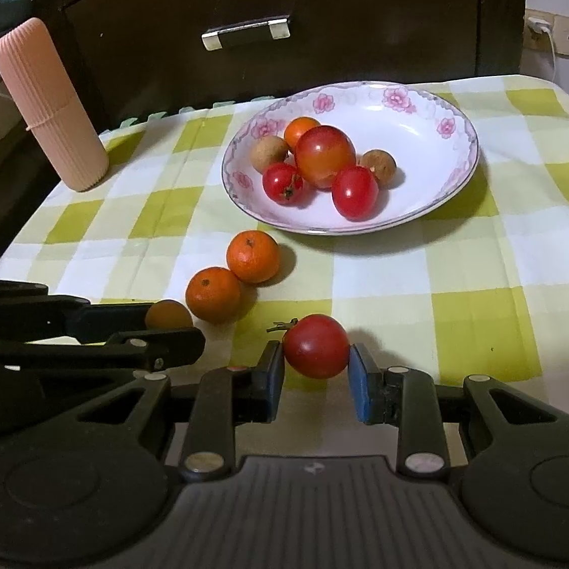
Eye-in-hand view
estimated width of the tomato at (x=316, y=345): 0.026 metres
camera-to-tomato at (x=316, y=345) distance: 0.140 metres
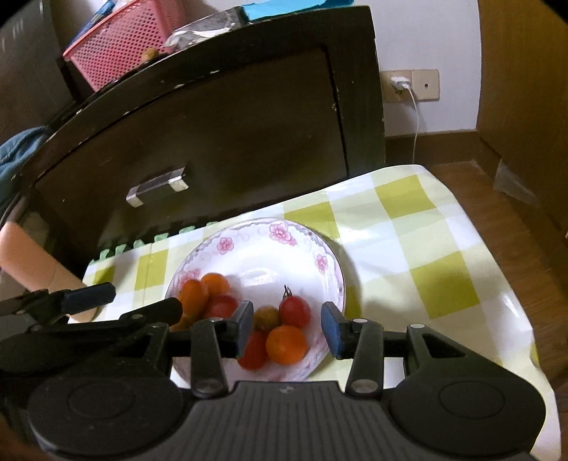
estimated width of the orange at (x=286, y=345): 0.033 metres
camera-to-orange at (x=286, y=345) distance: 0.196 metres
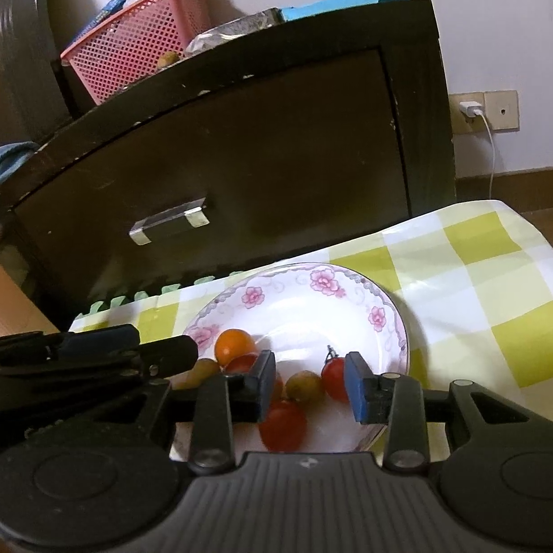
estimated width of the brown-green fruit at (x=304, y=386): 0.025 metres
camera-to-green-and-white checked cloth at (x=520, y=307) distance: 0.213 metres
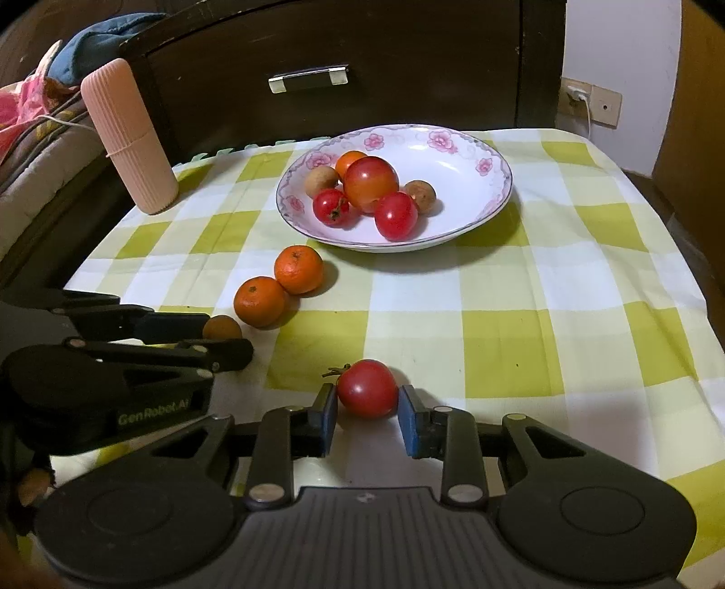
estimated width of the red cherry tomato at (x=367, y=388): 0.025 metres
camera-to-metal handle at (x=308, y=78) distance: 0.295 metres
